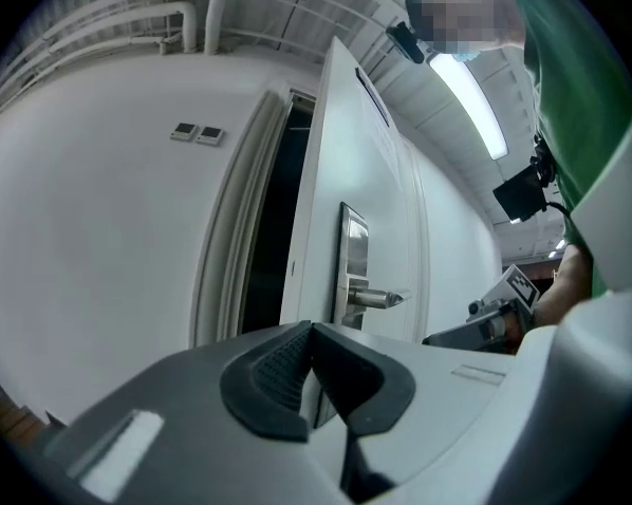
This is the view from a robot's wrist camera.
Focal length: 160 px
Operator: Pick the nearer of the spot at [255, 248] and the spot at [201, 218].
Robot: the spot at [201, 218]
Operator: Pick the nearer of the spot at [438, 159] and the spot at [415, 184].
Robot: the spot at [415, 184]
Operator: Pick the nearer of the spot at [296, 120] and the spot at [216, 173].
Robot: the spot at [216, 173]
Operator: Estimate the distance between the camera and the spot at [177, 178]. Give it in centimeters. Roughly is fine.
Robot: about 38 centimetres
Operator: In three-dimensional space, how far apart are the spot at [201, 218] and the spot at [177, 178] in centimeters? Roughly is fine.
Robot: about 18 centimetres
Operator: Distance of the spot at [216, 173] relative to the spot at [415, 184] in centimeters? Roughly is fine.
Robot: about 111 centimetres
